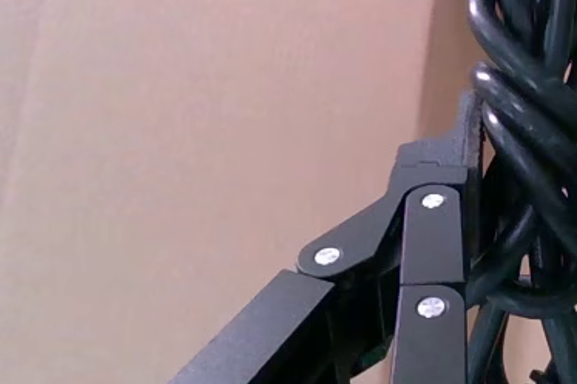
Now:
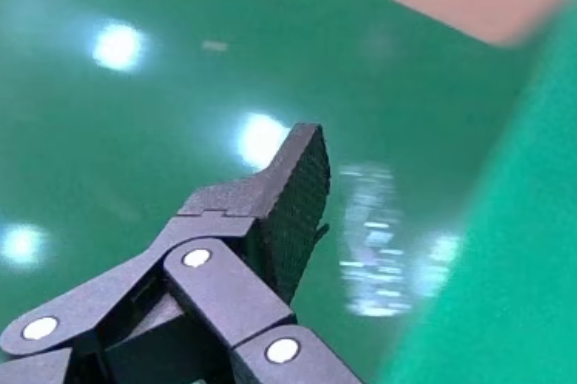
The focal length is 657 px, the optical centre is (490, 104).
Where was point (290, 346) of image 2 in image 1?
on the gripper
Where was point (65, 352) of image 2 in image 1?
on the gripper
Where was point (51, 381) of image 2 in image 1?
on the gripper
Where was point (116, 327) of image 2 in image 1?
on the gripper
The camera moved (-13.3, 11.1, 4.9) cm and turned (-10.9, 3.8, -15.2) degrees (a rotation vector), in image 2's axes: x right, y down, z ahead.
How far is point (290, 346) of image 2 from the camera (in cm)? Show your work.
Same point in image 1: it moves with the camera, so can't triangulate
Estimated depth: about 8.6 cm
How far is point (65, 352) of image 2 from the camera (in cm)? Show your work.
Same point in image 1: it moves with the camera, so can't triangulate
Estimated depth: about 8.6 cm
